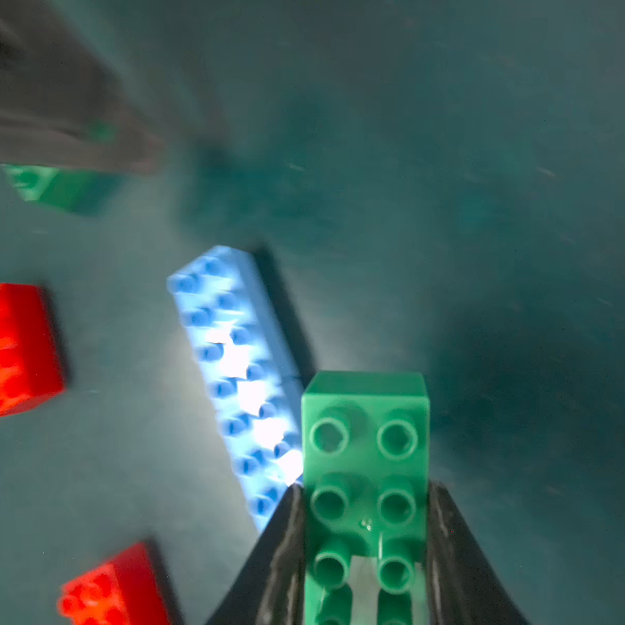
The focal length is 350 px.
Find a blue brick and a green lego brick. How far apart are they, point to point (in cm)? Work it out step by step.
Blue brick: pixel (241, 354), depth ≈ 15.7 cm
Green lego brick: pixel (363, 411), depth ≈ 8.1 cm
Offset across the image ≈ 5.2 cm
Depth offset = 15.7 - 8.1 = 7.6 cm
Straight-line distance = √(offset across the image² + depth offset²) = √(5.2² + 7.6²) = 9.2 cm
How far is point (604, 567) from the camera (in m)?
0.138
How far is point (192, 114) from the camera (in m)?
0.196
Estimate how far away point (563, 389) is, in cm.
14.5
